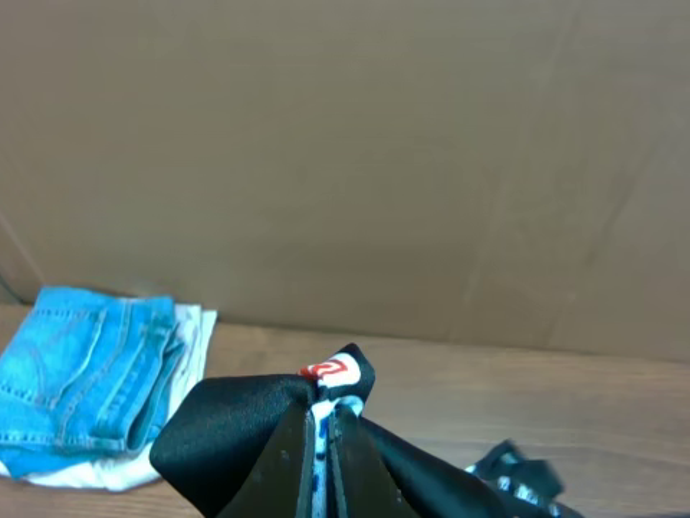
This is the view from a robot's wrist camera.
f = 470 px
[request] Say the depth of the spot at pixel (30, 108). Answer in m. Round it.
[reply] It's about 0.51 m away.
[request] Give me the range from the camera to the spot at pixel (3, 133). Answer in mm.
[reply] Close to 533 mm.
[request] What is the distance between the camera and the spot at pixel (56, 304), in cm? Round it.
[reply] About 64 cm.
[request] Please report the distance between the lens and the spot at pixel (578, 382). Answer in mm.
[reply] It's roughly 707 mm from the lens.
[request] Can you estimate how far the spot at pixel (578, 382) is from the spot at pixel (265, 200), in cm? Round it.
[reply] They're about 53 cm apart.
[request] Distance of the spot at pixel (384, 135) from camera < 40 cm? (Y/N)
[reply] N
